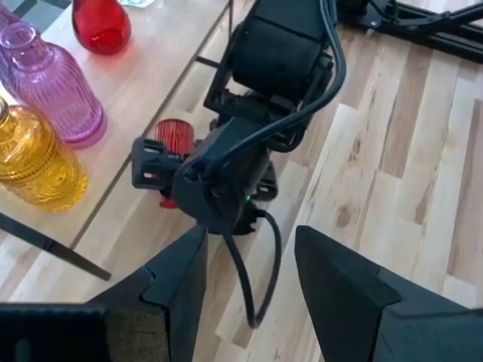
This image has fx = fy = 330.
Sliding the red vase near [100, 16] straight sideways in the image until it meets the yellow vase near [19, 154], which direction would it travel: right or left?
Left
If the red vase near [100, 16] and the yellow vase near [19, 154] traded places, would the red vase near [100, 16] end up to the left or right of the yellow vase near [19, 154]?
Left
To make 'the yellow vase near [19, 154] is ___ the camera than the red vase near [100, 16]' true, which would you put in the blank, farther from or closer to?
Closer to
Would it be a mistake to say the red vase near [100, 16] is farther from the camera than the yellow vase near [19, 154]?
No
